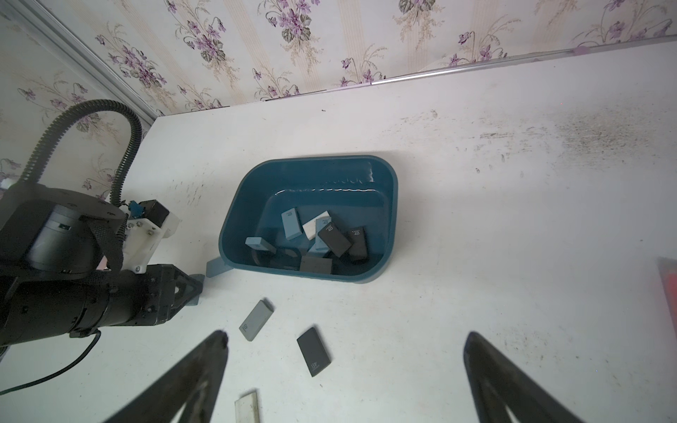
(1) Where does the storage box located at (249, 198) sit, left or right, with respect to the gripper?
Solution: Left
(2) How far ahead, along the approach direction, is the storage box located at (249, 198) from the gripper fingers?
Solution: 28.8 cm
